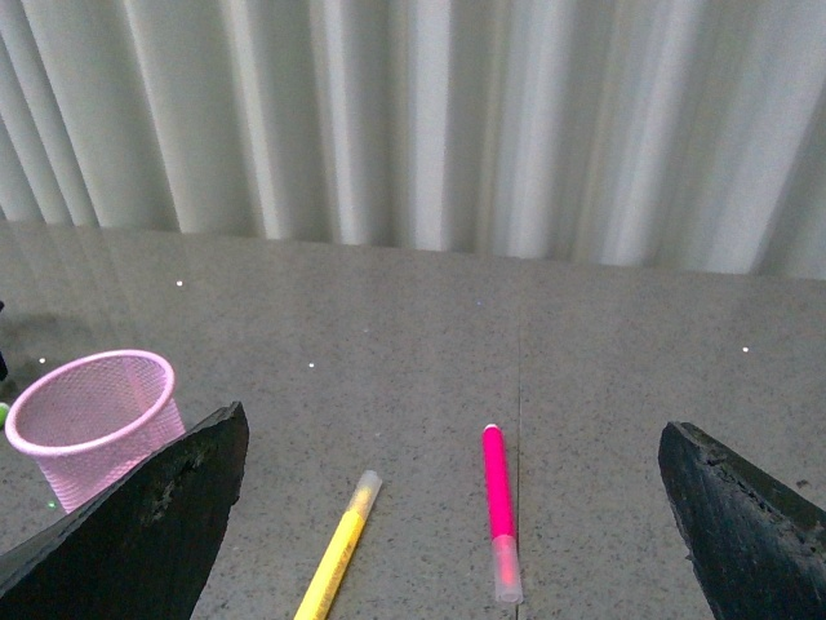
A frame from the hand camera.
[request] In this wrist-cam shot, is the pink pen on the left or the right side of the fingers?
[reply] Right.
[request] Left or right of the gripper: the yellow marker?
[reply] Left.
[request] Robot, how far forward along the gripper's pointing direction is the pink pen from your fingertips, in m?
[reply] 0.137 m.
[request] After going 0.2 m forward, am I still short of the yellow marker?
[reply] Nope.
